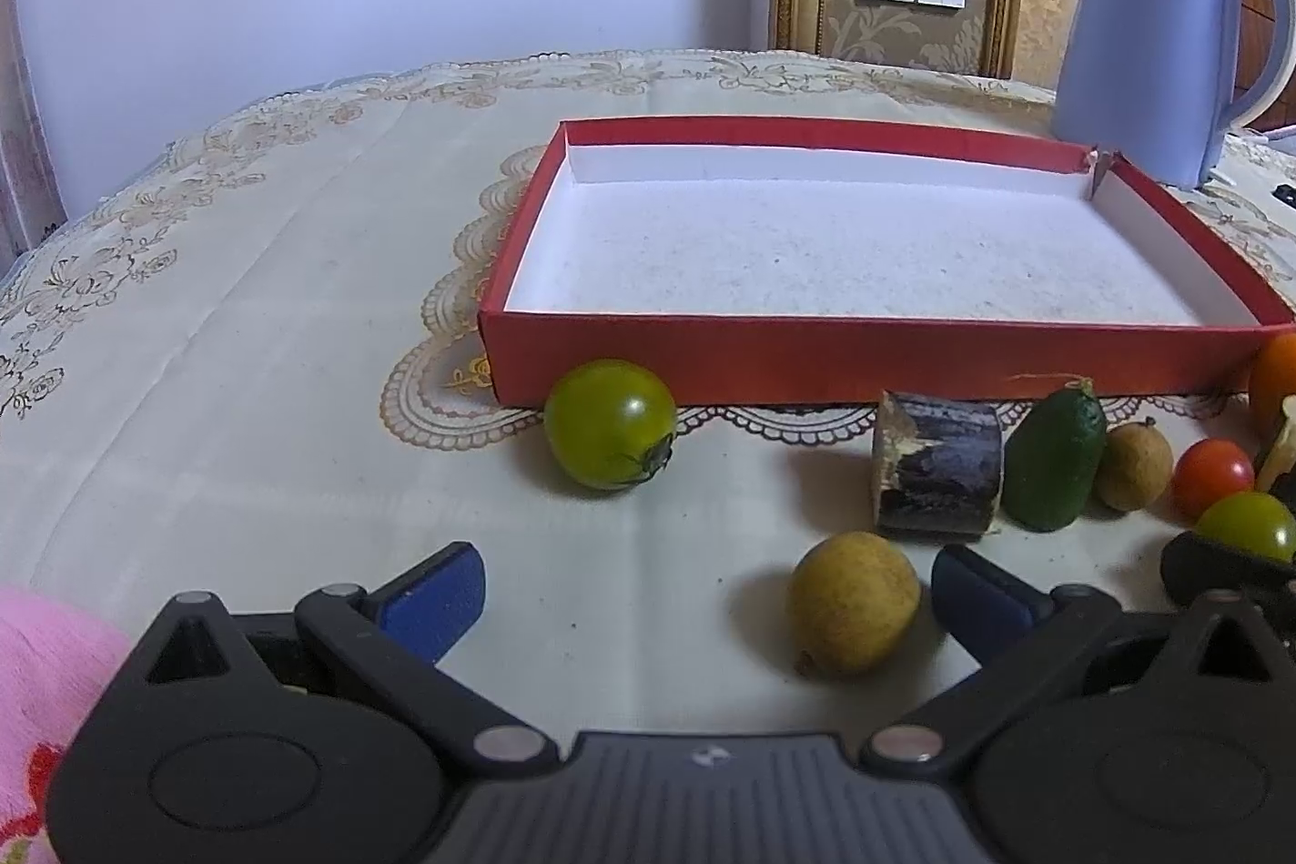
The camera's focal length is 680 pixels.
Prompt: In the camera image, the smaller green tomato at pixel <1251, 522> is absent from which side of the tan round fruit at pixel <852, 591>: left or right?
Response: Left.

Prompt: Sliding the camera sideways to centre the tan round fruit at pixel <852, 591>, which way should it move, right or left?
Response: Right.

